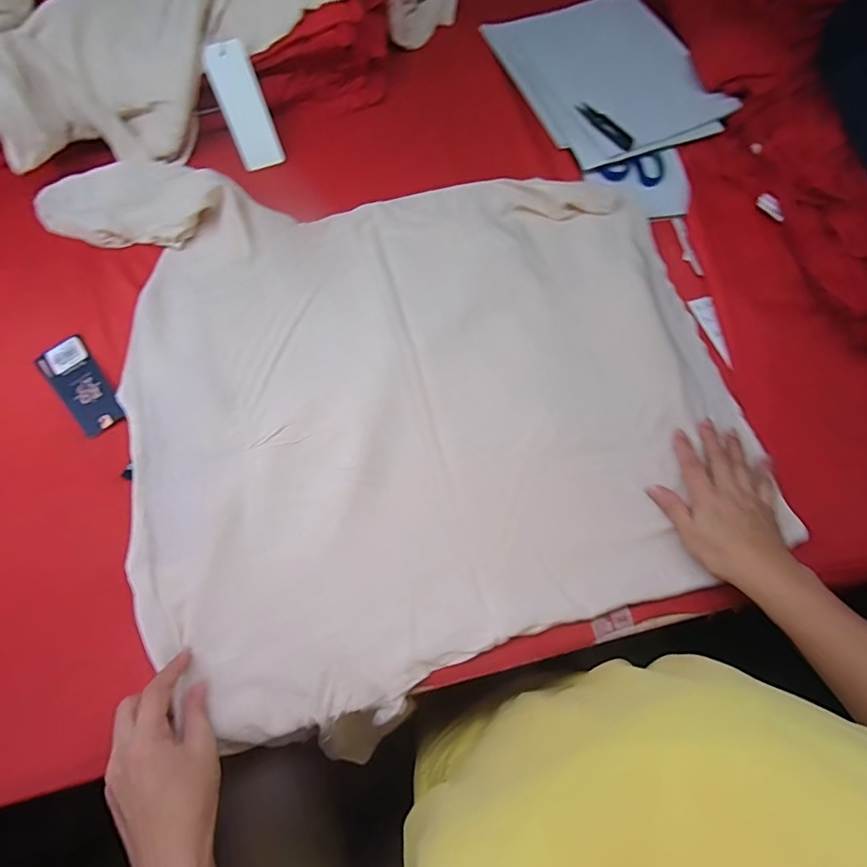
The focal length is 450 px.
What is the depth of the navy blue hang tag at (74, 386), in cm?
46.8
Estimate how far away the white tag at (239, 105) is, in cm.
53.1
